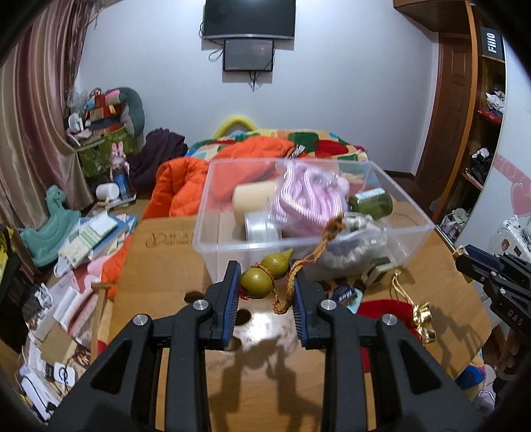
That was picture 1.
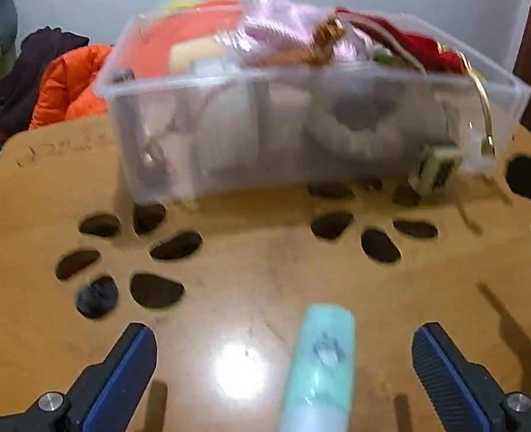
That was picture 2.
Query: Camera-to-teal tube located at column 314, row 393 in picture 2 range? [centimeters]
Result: around 11.2 centimetres
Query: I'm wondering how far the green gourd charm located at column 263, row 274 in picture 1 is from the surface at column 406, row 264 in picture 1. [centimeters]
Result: around 22.7 centimetres
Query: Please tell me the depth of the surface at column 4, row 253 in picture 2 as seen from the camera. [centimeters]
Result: around 16.7 centimetres
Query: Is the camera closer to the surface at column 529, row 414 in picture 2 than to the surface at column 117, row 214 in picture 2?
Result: yes
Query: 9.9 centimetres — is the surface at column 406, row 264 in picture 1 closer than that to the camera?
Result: no
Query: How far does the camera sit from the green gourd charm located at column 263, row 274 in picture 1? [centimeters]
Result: around 10.7 centimetres
